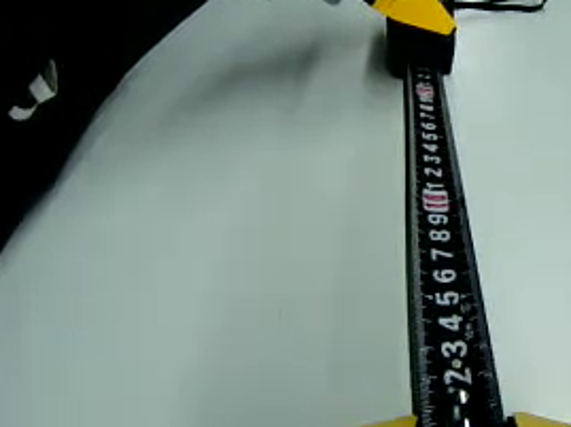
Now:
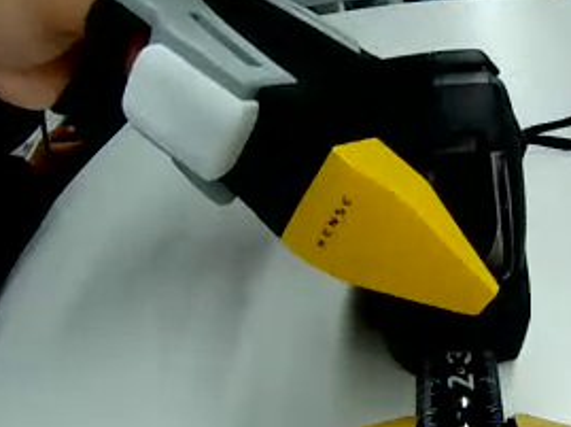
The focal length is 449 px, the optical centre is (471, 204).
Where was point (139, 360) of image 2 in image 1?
[235, 106]
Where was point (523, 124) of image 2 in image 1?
[461, 5]
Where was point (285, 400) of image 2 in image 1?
[333, 98]
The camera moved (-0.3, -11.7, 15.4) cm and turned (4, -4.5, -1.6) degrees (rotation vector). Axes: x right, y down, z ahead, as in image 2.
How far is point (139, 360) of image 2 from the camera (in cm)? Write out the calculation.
Match in image 1: (235, 106)
Lens distortion: too large to triangulate
Depth by eye ≈ 14.0 cm
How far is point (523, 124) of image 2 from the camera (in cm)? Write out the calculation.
Match in image 1: (461, 5)
Lens distortion: too large to triangulate
Depth by eye ≈ 26.8 cm
